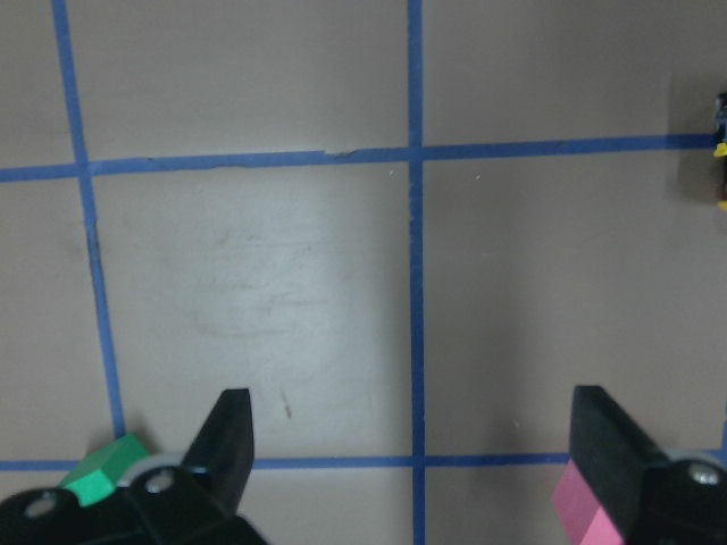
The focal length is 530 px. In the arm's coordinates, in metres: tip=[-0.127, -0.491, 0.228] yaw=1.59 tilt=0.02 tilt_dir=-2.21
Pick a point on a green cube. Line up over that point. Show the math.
Green cube: at (92, 479)
Where the gripper would land: (400, 261)
Error right in the image ≈ -0.223 m
Error up in the image ≈ -0.147 m
Image right, in the arm's axes = (cos(yaw), sin(yaw)) = (cos(1.59), sin(1.59)) = (-0.019, 1.000)
Image up, in the arm's axes = (-sin(yaw), cos(yaw)) = (-1.000, -0.019)
Move = error right · image right + error up · image up = -0.223 · (-0.019, 1.000) + (-0.147) · (-1.000, -0.019) = (0.151, -0.220) m
New position = tip + move = (-0.127, -0.491) + (0.151, -0.220) = (0.024, -0.711) m
Distance to move = √(0.151² + (-0.220)²) = 0.267 m
Already lined up (within 0.02 m)? 0.267 ≥ 0.02, so no
